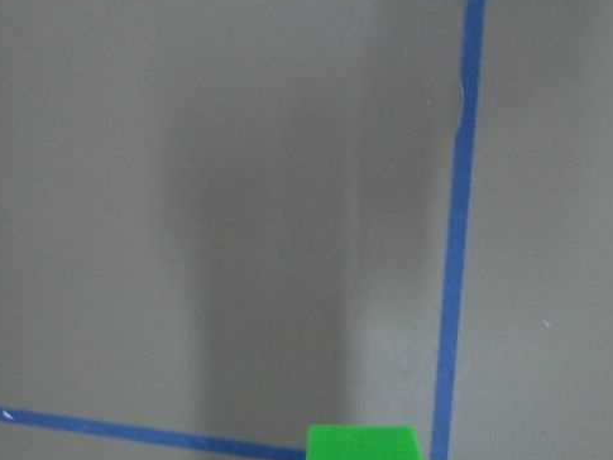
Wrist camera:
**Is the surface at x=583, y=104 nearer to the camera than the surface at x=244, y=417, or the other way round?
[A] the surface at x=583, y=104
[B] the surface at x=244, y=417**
A

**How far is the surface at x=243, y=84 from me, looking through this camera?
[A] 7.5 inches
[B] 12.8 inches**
B

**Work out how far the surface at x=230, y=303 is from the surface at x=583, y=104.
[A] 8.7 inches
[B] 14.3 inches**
A

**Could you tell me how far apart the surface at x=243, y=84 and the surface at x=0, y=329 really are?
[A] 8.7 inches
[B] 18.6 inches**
A

